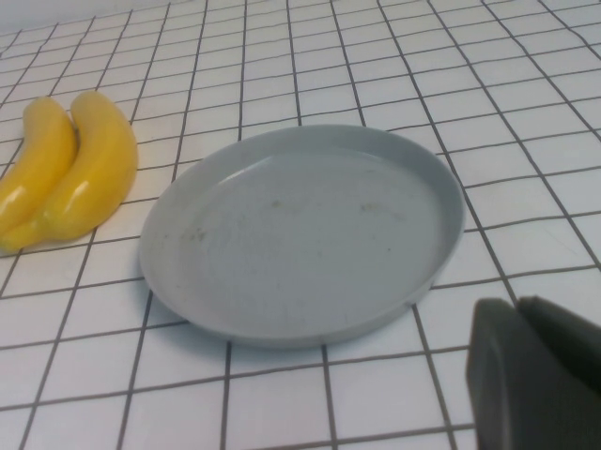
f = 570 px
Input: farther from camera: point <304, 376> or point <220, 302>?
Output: Point <220, 302>.
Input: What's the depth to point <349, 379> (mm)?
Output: 273 millimeters.
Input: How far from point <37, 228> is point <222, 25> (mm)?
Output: 370 millimeters.
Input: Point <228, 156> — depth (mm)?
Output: 413 millimeters.
